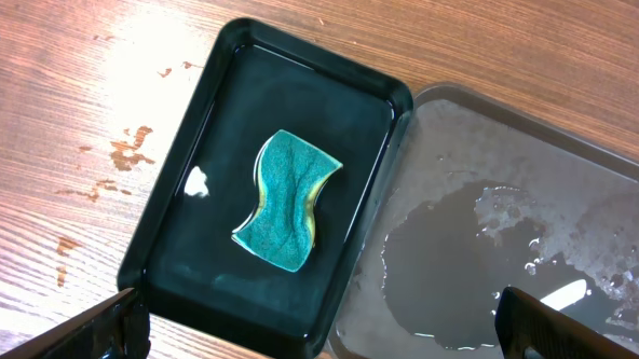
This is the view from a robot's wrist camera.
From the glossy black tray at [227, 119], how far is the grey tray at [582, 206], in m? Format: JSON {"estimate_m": 0.375}
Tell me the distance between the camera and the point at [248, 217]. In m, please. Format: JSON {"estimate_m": 0.335}
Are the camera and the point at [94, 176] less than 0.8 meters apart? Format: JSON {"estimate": true}
